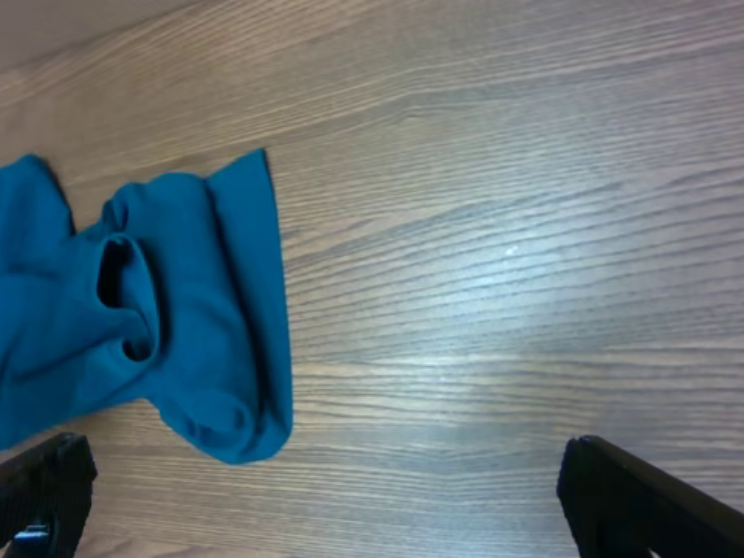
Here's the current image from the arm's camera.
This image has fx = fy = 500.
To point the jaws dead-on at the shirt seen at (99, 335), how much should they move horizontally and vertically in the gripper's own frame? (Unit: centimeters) The alignment correction needed for the shirt seen at (99, 335) in the gripper's frame is 21.7 cm left and 17.8 cm down.
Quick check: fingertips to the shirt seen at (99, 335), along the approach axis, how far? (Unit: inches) Roughly 13.3 in ahead of the tips.
